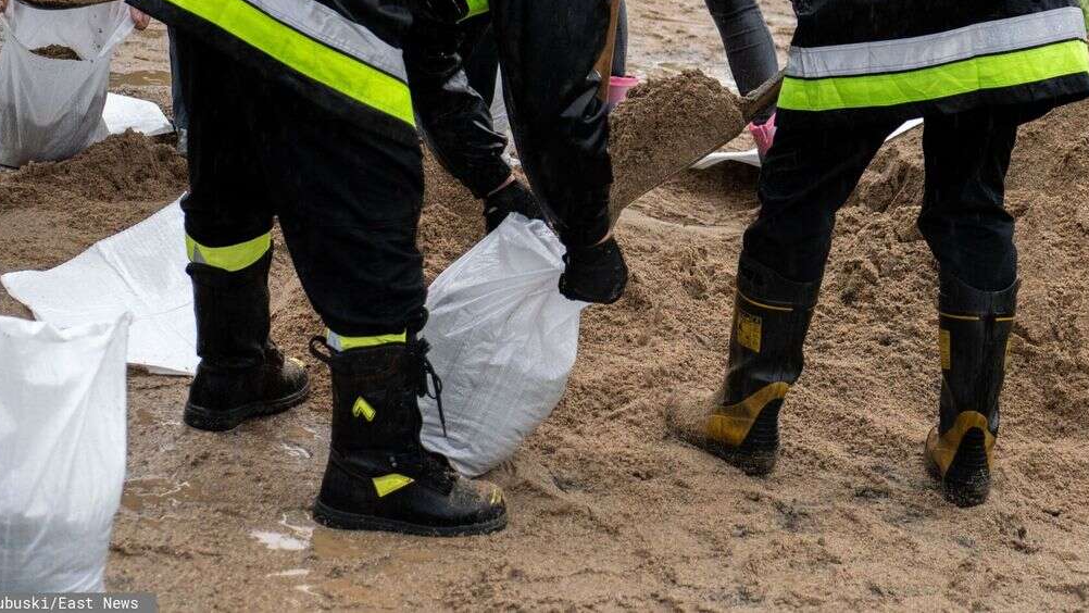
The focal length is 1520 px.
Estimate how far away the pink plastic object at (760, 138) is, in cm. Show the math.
Endpoints: (773, 112), (763, 158)
Physical size ≈ 14.5 cm
Size in the image = √((773 − 763)² + (158 − 112)²) = 47 px
Depth = focal length × physical size ÷ size in the image = 1520 × 14.5 ÷ 47 = 468.9 cm
